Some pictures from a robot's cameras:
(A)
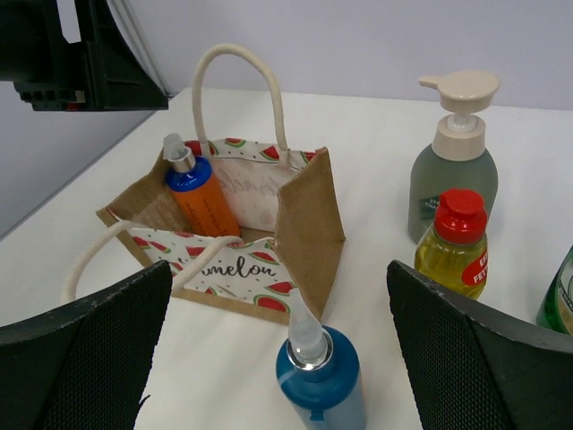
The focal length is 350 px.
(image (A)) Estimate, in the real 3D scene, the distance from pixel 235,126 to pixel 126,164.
23.9 cm
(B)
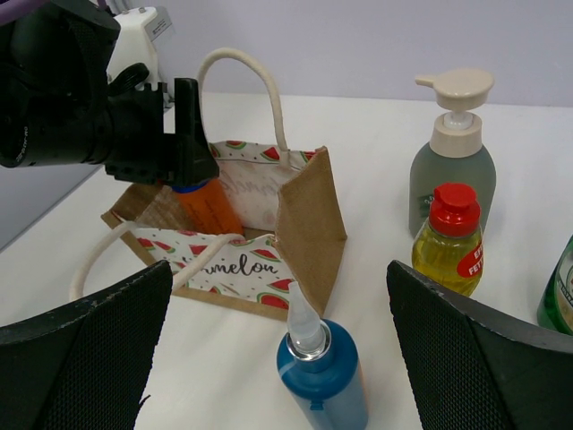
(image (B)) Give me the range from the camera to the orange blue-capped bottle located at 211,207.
43.3 cm
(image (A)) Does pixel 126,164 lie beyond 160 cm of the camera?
nope
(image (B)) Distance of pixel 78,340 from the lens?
8.1 cm
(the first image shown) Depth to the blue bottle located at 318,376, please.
21.1 cm
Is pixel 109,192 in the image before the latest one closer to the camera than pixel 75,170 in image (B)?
yep
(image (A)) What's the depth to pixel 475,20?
52.7 cm
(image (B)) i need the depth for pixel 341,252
45.8 cm
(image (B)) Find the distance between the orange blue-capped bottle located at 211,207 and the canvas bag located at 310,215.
12.8 cm
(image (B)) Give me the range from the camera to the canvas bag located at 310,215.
38.3 cm
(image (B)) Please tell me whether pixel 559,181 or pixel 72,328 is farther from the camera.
pixel 559,181
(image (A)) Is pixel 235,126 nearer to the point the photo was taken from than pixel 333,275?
nope
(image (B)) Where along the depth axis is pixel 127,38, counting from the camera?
29.4 cm
